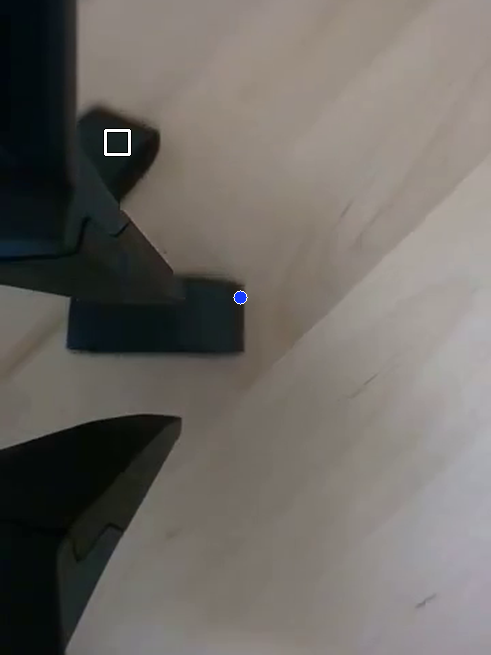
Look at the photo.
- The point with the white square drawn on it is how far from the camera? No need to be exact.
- Approx. 14 cm.
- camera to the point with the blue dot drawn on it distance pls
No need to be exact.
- Approx. 13 cm.
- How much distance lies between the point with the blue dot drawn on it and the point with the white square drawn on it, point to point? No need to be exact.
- Approx. 7 cm.
